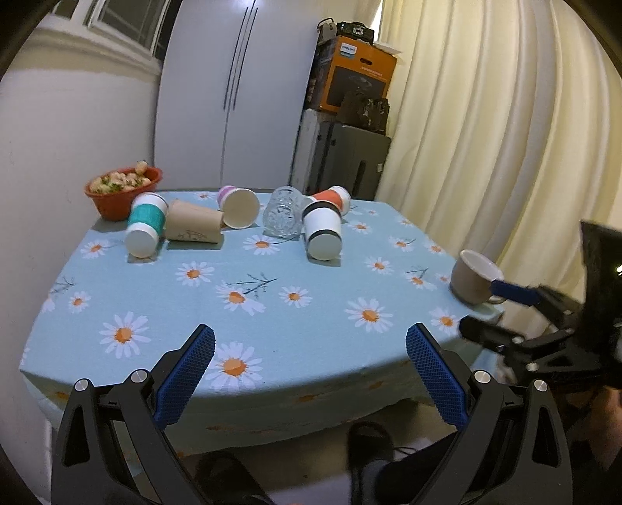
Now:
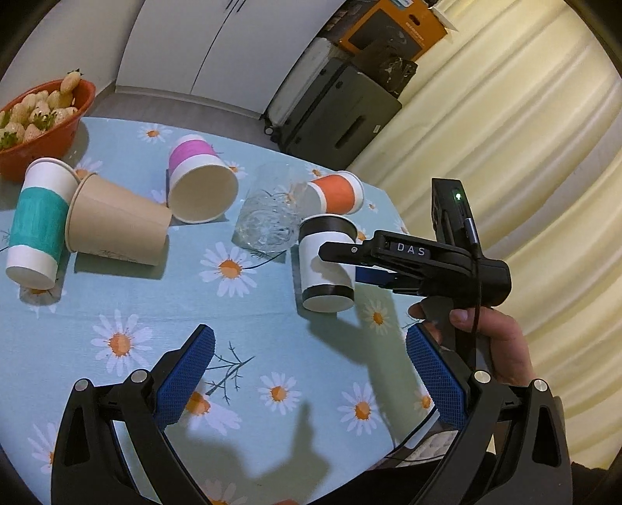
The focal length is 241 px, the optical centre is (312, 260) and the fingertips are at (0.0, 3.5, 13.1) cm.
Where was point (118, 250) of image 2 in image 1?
[195, 229]
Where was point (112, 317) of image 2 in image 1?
[190, 264]
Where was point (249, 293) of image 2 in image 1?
[275, 253]
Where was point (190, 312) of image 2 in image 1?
[237, 260]
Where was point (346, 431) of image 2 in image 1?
[354, 326]
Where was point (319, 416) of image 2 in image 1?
[327, 314]
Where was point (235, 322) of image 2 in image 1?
[265, 263]
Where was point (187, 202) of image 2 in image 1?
[232, 215]
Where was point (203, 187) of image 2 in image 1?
[239, 204]
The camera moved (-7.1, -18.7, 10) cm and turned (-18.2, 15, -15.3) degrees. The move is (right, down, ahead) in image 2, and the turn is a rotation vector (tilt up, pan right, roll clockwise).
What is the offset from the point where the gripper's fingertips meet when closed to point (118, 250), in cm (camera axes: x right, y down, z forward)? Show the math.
In image 1: (195, 229)
Lens distortion: too large to triangulate
Estimated depth: about 14.3 cm
Right of the camera: about -15.1 cm
Down from the camera: about -0.8 cm
From the fingertips = (right, down, depth) - fingertips = (-15.1, -0.8, 14.3) - (0.0, 3.5, 13.1) = (-15.1, -4.3, 1.2) cm
Is that point where the fingertips would close? no
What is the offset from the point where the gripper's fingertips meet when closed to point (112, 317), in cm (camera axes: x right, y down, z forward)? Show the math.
In image 1: (190, 264)
Lens distortion: too large to triangulate
Estimated depth: about 14.0 cm
Right of the camera: about -16.0 cm
Down from the camera: about 4.6 cm
From the fingertips = (right, down, depth) - fingertips = (-16.0, 4.6, 14.0) - (0.0, 3.5, 13.1) = (-16.0, 1.1, 0.9) cm
Is that point where the fingertips would close? no
